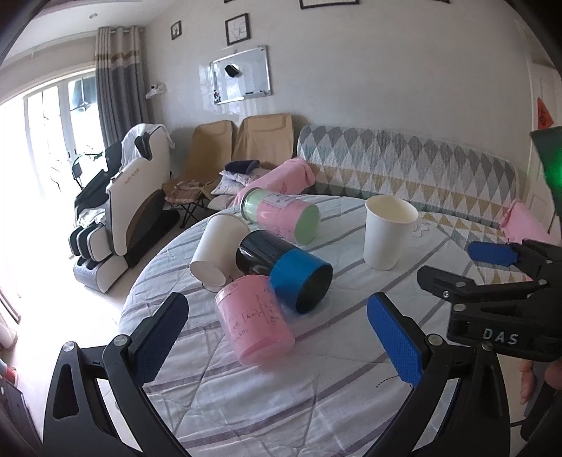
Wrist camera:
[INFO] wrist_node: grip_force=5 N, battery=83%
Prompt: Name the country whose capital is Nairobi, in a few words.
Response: Kenya

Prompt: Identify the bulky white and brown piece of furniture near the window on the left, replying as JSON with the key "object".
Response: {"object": "massage chair"}

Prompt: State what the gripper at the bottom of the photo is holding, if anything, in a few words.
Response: Nothing

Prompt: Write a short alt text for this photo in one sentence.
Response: Several rounded, cup-like objects lie on a striped sheet in a bright room, with a black gripper in the foreground.

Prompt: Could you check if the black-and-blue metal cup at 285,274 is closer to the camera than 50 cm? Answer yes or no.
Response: yes

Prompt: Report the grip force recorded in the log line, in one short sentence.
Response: The recorded grip force is 5 N.

